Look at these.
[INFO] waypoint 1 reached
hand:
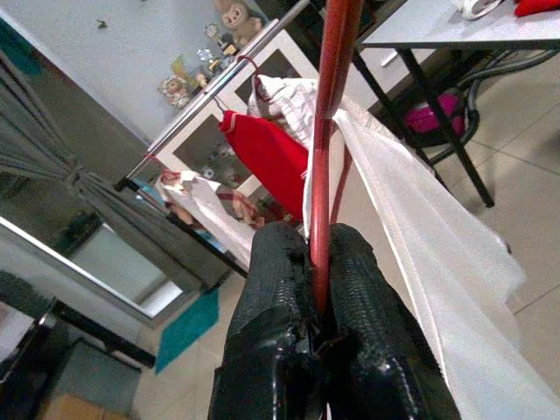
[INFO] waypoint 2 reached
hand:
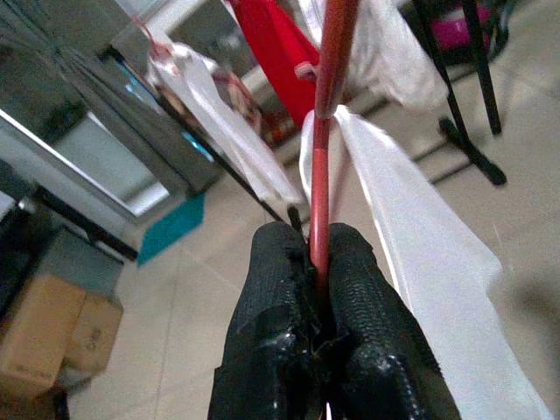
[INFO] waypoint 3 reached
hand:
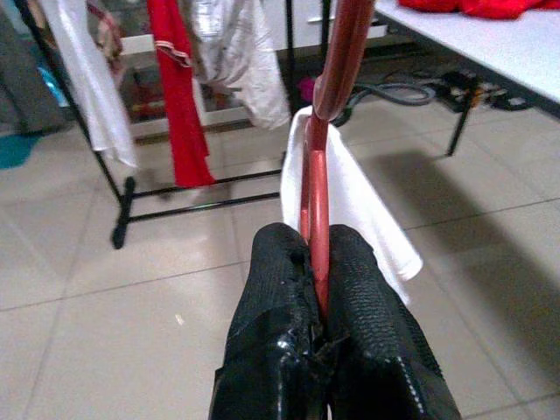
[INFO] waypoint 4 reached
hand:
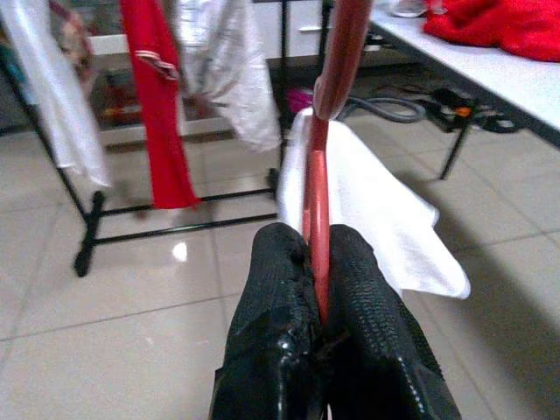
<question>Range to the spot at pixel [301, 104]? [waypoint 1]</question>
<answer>90.9 centimetres</answer>
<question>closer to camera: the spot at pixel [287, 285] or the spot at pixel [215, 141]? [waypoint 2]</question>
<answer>The spot at pixel [287, 285]</answer>
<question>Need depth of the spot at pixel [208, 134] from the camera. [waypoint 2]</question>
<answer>113.1 centimetres</answer>
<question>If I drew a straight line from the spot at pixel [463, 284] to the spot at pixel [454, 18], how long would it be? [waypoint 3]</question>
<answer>74.1 centimetres</answer>
